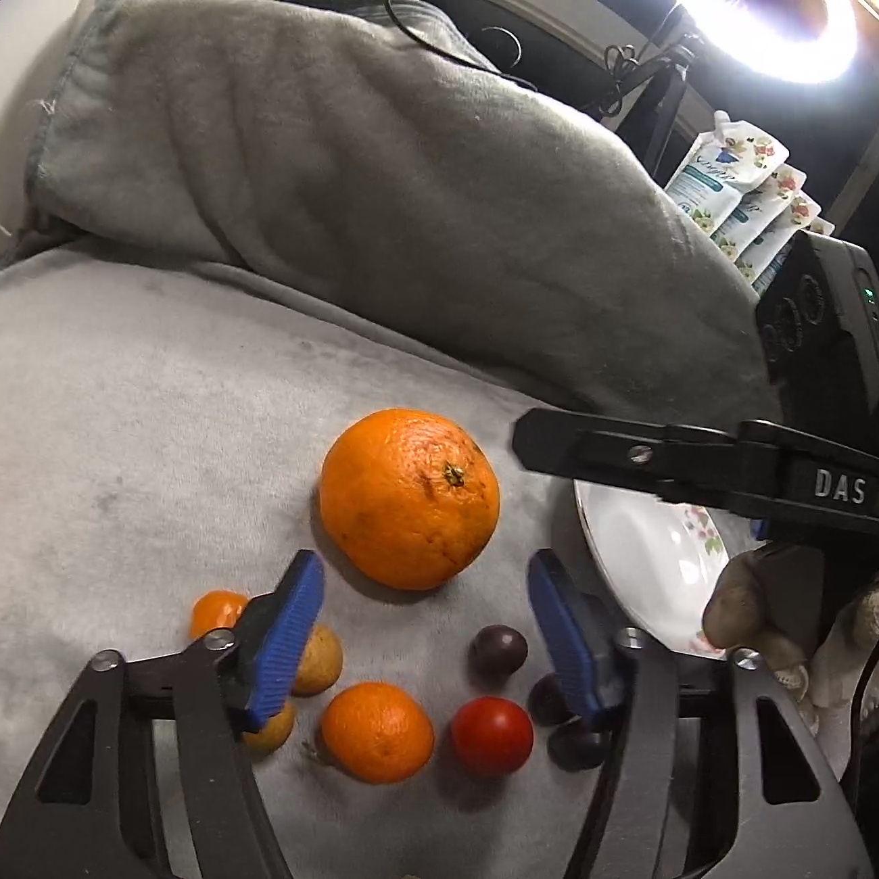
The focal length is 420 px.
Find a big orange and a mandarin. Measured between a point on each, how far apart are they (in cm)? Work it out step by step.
Big orange: at (410, 497), depth ≈ 13.8 cm
Mandarin: at (377, 732), depth ≈ 9.9 cm
Offset in the image plane ≈ 6.5 cm
Depth offset = 13.8 - 9.9 = 3.9 cm
Straight-line distance = sqrt(offset in the image plane^2 + depth offset^2) = sqrt(6.5^2 + 3.9^2) = 7.6 cm
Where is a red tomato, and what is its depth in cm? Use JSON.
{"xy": [492, 735], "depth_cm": 11.8}
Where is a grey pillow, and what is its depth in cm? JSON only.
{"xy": [369, 190], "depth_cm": 20.4}
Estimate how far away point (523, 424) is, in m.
0.12
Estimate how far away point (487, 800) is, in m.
0.12
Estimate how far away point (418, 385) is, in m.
0.26
